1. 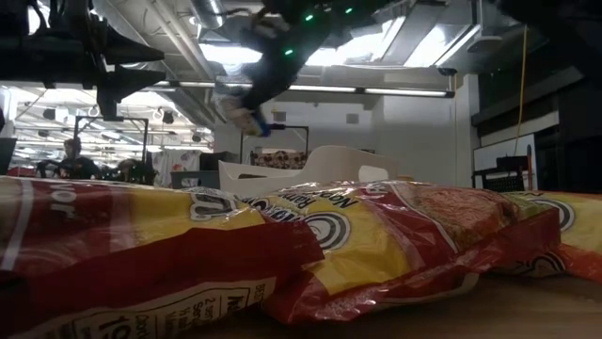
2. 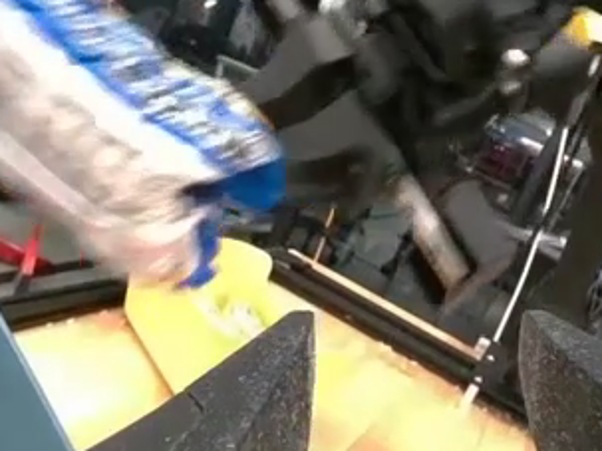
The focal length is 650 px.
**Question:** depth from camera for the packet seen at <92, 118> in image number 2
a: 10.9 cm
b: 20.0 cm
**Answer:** b

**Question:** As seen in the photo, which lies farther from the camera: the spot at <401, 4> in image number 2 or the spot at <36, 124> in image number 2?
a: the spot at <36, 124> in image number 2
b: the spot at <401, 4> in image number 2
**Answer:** b

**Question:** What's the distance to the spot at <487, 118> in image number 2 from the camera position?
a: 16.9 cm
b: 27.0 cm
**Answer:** b

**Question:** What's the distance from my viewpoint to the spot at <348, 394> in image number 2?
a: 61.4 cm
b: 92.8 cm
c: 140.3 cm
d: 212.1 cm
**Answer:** a

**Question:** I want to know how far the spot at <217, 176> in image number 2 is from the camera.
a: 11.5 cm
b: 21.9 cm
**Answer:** b

